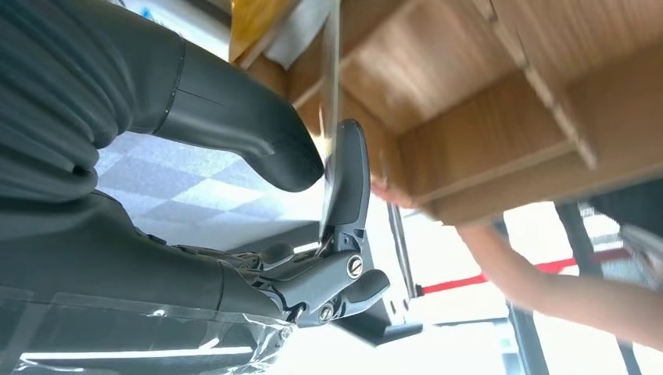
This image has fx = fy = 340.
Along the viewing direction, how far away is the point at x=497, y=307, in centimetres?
about 337.2 cm
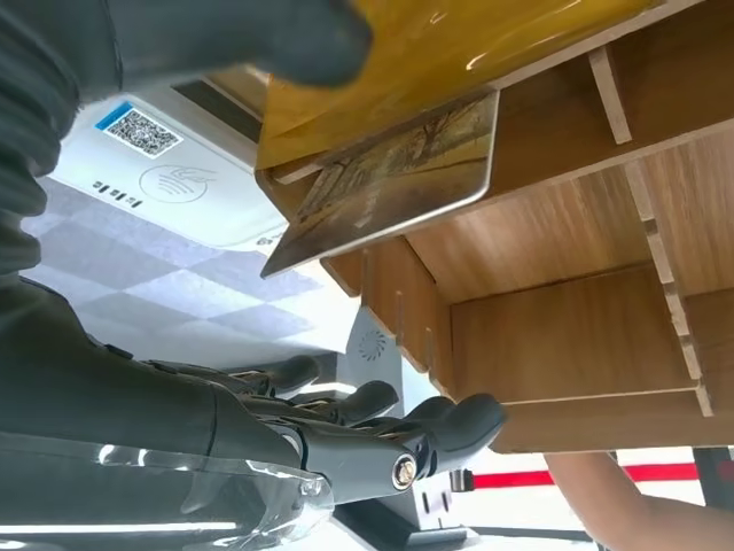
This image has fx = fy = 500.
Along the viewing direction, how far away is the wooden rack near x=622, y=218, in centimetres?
about 18.8 cm
